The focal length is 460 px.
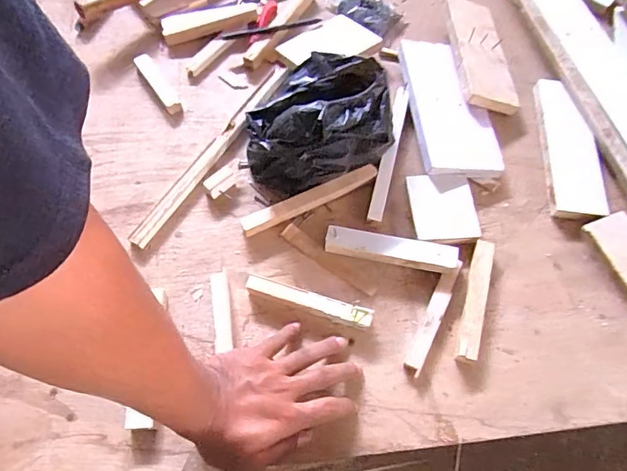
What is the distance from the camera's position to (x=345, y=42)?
2.176ft

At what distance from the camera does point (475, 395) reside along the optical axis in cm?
47.8

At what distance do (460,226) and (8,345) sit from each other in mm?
457

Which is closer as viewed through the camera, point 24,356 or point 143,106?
point 24,356

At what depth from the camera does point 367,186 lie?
23.15 inches

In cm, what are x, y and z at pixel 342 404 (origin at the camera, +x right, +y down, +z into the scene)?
(2.8, 16.4, 45.2)

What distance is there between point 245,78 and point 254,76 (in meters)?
0.012

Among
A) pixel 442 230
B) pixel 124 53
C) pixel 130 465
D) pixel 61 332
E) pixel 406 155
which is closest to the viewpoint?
pixel 61 332

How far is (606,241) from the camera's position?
53.7cm

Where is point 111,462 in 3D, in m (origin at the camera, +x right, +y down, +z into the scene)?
(-0.197, 0.220, 0.450)

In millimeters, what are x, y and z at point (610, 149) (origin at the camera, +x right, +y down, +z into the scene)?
(373, -108, 581)

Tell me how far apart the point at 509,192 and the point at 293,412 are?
374mm

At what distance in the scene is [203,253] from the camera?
54.6 centimetres

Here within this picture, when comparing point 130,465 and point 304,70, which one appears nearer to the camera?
point 130,465

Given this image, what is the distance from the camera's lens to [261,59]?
0.661m

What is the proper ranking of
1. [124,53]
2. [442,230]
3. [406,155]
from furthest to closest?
1. [124,53]
2. [406,155]
3. [442,230]

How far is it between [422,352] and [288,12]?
529mm

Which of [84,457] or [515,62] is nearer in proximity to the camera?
[84,457]

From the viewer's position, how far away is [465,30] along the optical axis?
0.650 meters

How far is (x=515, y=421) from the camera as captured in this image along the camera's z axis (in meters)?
0.467

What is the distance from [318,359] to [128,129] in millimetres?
397

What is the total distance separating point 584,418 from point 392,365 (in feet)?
0.646

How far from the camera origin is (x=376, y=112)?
51.5 centimetres
